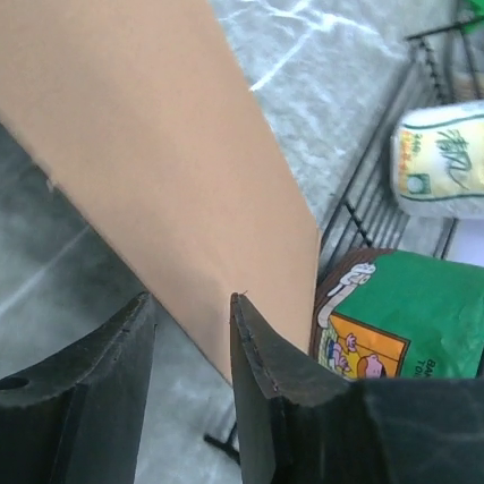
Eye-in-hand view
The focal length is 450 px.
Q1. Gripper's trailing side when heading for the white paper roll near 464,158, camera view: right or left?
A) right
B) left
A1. B

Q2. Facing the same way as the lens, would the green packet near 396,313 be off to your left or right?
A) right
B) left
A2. A

